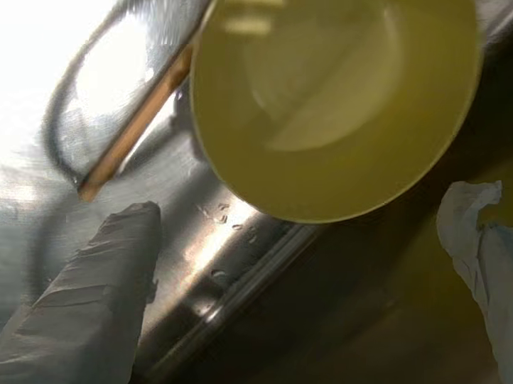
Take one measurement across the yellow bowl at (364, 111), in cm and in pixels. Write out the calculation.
Physical size ≈ 11.8 cm
Opposite edges: (190, 111), (468, 111)
Apparent size = 468 - 190 = 278 px
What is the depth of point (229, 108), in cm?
20.8
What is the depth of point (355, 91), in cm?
22.2
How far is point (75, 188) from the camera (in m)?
0.233
